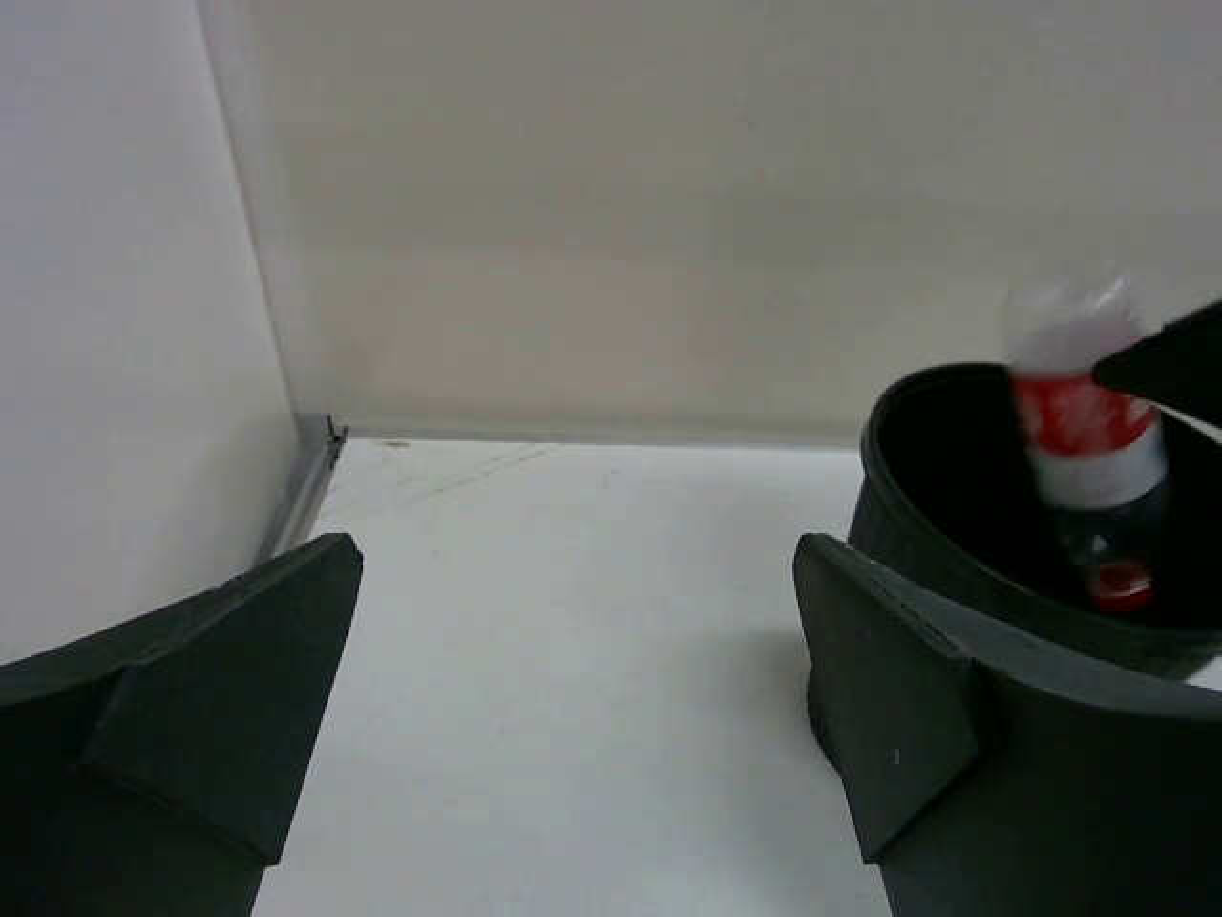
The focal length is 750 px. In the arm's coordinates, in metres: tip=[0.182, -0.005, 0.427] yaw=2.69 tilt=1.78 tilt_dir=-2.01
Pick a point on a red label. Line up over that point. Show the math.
Red label: pixel (1072, 415)
Spot straight below the gripper: below the picture
Gap right in the picture ≈ 0.250 m
Gap up in the picture ≈ 0.209 m
Picture right, in the arm's axes = (cos(yaw), sin(yaw)) = (cos(2.69), sin(2.69)) = (-0.900, 0.436)
Picture up, in the arm's axes = (-sin(yaw), cos(yaw)) = (-0.436, -0.900)
Move = gap right × picture right + gap up × picture up = 0.250 × (-0.900, 0.436) + 0.209 × (-0.436, -0.900) = (-0.316, -0.079) m
Goal = tip + move = (0.182, -0.005) + (-0.316, -0.079) = (-0.134, -0.084) m
Distance to move = √((-0.316)² + (-0.079)²) = 0.326 m
Lined up to begin with (within 0.02 m)? 0.326 ≥ 0.02, so no
